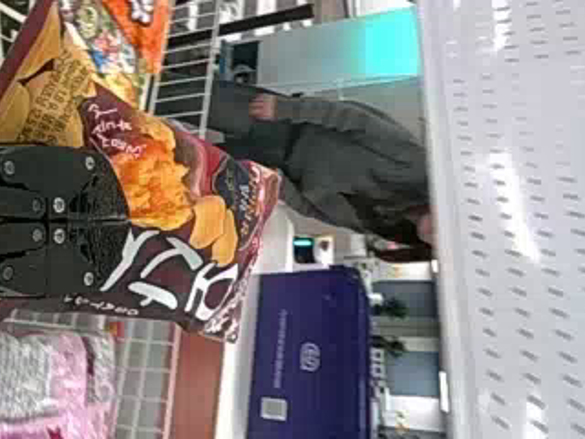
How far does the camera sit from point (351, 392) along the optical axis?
1.07m

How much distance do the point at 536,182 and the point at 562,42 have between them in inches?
5.89

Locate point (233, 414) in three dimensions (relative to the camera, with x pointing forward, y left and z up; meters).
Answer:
(1.076, 0.164, -0.534)

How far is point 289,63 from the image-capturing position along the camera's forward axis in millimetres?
2526

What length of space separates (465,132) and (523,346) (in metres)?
0.19

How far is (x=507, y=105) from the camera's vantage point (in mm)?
388

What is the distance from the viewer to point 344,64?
2.45 m

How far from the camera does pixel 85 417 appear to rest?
0.966 ft

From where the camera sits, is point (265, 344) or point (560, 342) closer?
point (560, 342)

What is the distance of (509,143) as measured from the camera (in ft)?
1.23

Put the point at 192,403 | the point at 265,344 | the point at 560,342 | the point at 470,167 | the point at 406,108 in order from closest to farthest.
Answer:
1. the point at 560,342
2. the point at 470,167
3. the point at 192,403
4. the point at 265,344
5. the point at 406,108

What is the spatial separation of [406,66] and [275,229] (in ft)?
4.85

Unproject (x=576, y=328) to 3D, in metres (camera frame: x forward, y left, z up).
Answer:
(0.315, -0.213, -0.082)

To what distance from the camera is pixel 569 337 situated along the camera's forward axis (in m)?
0.31

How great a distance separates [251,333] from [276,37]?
2.05 metres

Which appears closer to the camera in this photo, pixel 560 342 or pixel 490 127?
pixel 560 342

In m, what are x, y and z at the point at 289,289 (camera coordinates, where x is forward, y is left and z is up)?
(1.251, 0.011, -0.220)

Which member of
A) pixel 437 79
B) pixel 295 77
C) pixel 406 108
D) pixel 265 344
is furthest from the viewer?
pixel 295 77

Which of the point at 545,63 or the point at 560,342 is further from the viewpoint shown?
the point at 545,63

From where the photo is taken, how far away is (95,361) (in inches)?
12.51

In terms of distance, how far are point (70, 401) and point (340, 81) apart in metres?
2.41

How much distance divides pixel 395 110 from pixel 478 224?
6.831 ft

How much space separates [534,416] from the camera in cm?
30.1
